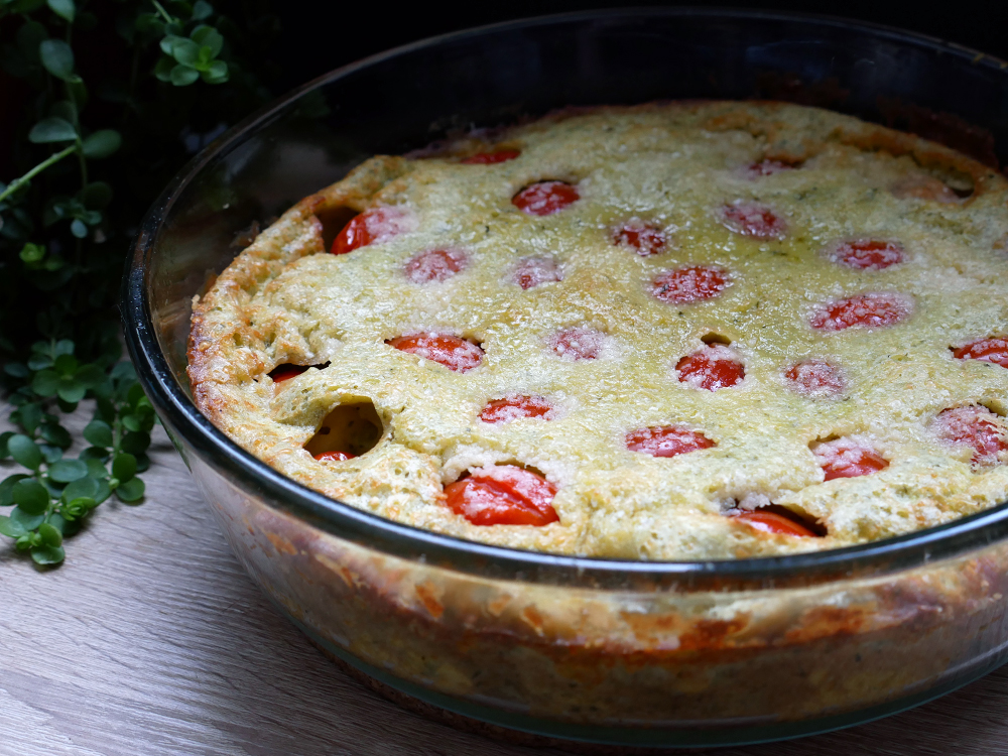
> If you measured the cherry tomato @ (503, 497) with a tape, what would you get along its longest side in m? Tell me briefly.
close to 0.026 m
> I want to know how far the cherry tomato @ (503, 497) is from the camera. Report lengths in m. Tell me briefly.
I'd estimate 0.381 m.
